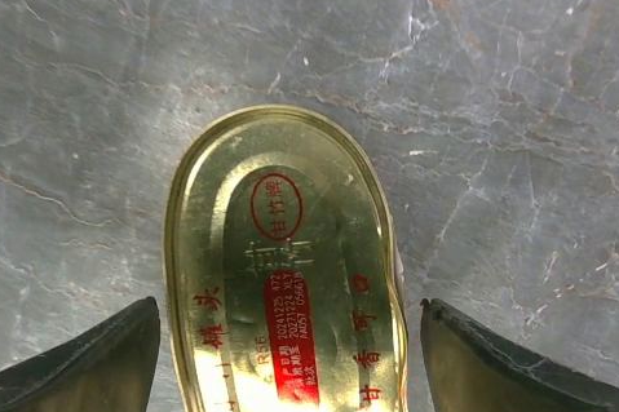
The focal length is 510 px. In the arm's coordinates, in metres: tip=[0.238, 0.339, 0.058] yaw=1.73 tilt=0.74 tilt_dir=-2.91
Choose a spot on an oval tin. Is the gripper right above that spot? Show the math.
Oval tin: at (287, 304)
Going straight down, the gripper lands at: (288, 316)
Offset right in the picture: about 0.000 m
Offset up in the picture: about 0.004 m
Picture right, in the arm's axes = (cos(yaw), sin(yaw)) = (cos(1.73), sin(1.73)) = (-0.159, 0.987)
Picture up, in the arm's axes = (-sin(yaw), cos(yaw)) = (-0.987, -0.159)
Move = offset right * picture right + offset up * picture up = 0.000 * (-0.159, 0.987) + 0.004 * (-0.987, -0.159) = (-0.004, -0.001) m
New position = tip + move = (0.238, 0.339) + (-0.004, -0.001) = (0.234, 0.338) m
Length of the move = sqrt((-0.004)^2 + (-0.001)^2) = 0.004 m
Lined up (within 0.02 m)? 0.004 < 0.02, so yes
